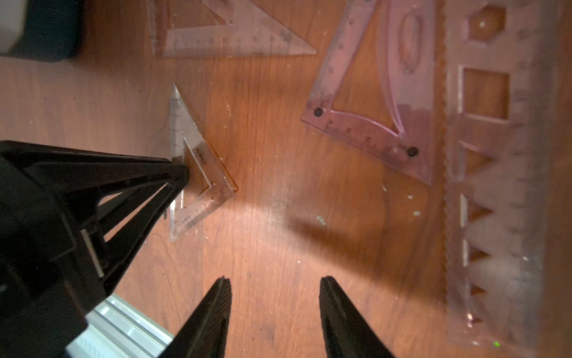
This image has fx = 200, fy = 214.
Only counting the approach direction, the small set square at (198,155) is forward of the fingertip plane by 3 in.
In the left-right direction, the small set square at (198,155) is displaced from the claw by 2 in to the left.
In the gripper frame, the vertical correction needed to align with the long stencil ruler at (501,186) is 2 in up.
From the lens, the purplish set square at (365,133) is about 4 in away.
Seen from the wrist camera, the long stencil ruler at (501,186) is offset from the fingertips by 4 in to the right.
